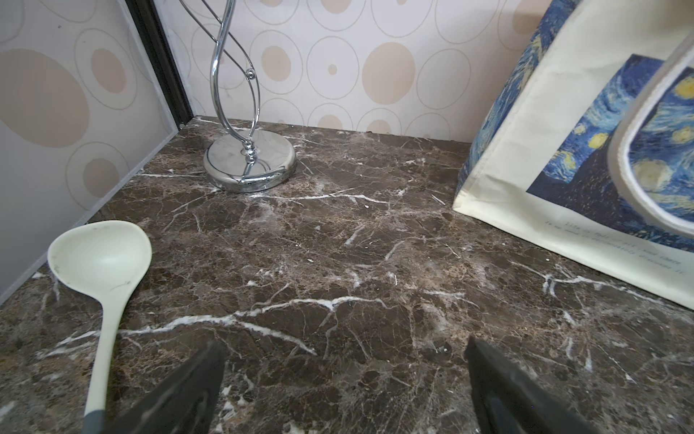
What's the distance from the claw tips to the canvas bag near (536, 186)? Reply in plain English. roughly 0.311m
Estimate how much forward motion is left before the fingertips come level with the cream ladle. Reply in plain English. 0.133m ahead.
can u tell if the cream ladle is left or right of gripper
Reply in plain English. Left, that's it.
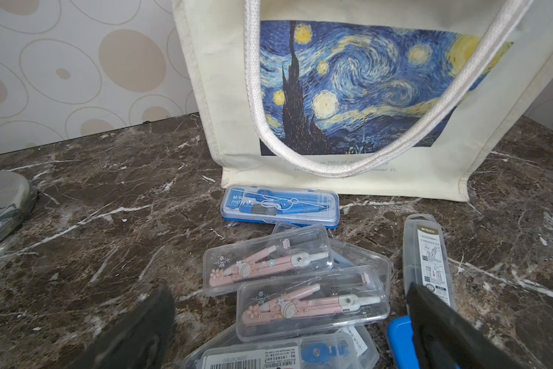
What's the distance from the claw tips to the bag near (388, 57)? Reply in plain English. roughly 0.223m
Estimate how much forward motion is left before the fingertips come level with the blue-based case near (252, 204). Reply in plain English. 0.193m ahead.
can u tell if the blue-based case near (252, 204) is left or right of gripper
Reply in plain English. Left, that's it.
